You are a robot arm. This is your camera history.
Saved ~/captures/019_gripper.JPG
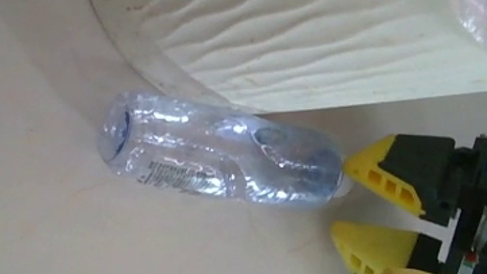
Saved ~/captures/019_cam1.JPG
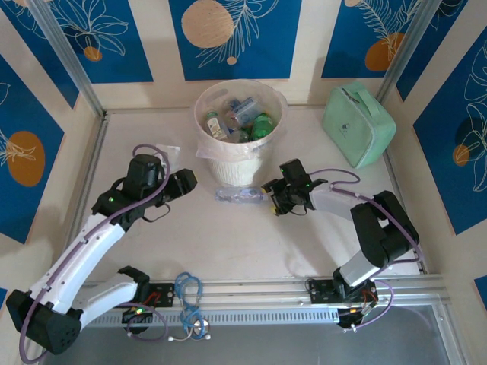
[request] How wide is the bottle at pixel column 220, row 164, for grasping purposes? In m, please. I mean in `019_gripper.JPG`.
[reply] 0.052 m
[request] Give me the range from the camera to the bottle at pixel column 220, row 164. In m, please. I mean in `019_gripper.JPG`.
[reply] 0.307 m
